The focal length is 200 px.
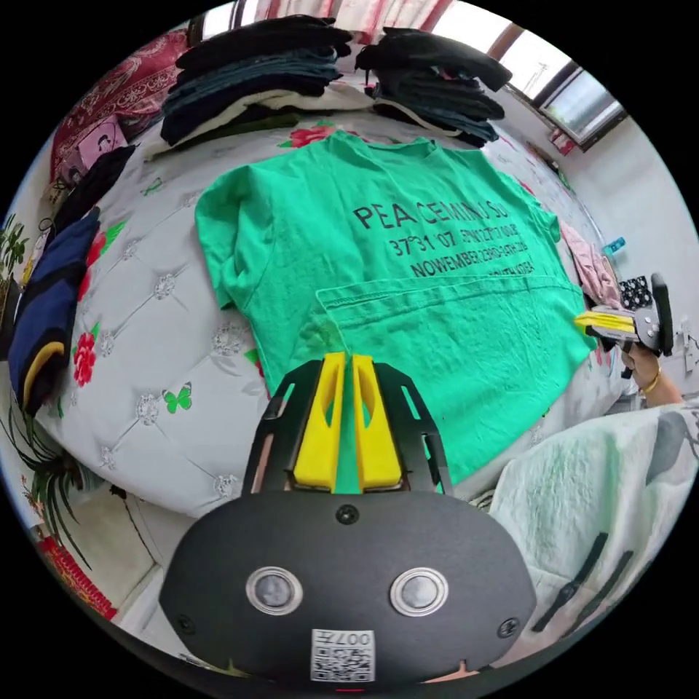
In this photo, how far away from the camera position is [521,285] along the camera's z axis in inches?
9.69

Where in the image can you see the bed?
(145, 292)

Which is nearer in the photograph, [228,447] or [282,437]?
[282,437]

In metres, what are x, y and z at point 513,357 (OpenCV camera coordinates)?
(0.215, 0.001, 0.226)

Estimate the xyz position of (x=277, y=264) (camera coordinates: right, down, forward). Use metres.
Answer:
(-0.075, -0.092, 0.185)

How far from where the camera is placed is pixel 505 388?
215 mm

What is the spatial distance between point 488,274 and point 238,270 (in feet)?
1.029

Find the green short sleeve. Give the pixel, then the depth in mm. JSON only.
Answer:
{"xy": [437, 218], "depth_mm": 238}

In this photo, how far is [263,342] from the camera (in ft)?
0.585

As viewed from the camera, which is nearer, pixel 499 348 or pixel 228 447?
pixel 228 447

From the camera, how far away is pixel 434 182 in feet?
0.847

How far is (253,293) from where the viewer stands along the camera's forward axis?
0.177 meters

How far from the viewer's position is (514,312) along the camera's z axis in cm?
23.7

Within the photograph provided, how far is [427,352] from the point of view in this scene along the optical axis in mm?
204

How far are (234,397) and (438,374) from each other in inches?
7.97

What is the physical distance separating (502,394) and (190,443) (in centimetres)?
35.1

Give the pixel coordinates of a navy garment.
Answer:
(44, 320)

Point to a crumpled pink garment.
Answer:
(593, 269)

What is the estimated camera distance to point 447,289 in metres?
0.220

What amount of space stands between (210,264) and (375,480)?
245mm
